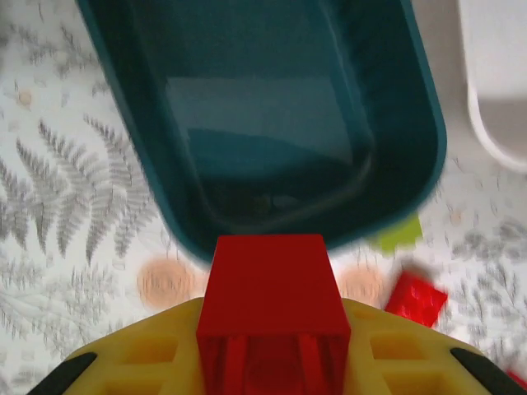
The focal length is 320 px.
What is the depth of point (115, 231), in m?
0.23
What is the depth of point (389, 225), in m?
0.18
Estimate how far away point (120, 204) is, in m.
0.23
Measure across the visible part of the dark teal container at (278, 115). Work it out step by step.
Actual size: about 16.7 cm
Edges: (130, 132), (436, 97)
Size in the image = sqrt((436 - 130)^2 + (132 - 97)^2) = 308 px
